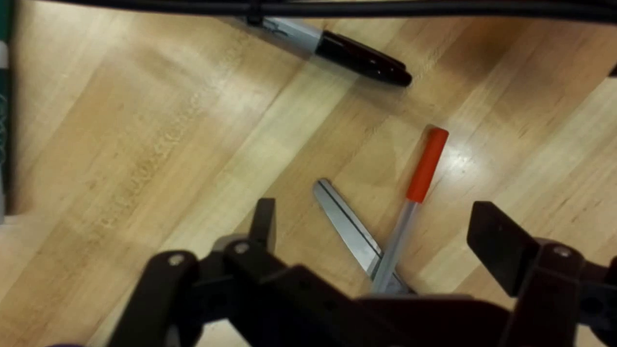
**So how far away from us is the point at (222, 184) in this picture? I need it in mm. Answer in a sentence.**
The camera sees the point at (222, 184) at a depth of 201 millimetres.

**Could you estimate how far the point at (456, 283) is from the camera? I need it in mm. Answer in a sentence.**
From the lens, the point at (456, 283) is about 219 millimetres away.

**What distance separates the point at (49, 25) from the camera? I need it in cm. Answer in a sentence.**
The point at (49, 25) lies at roughly 18.0 centimetres from the camera.

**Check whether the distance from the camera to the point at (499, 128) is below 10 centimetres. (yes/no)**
No

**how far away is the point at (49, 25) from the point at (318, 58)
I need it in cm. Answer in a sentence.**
The segment joining the point at (318, 58) and the point at (49, 25) has a length of 13.6 centimetres.

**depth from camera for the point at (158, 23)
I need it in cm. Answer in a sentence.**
The range from the camera to the point at (158, 23) is 18.1 centimetres.

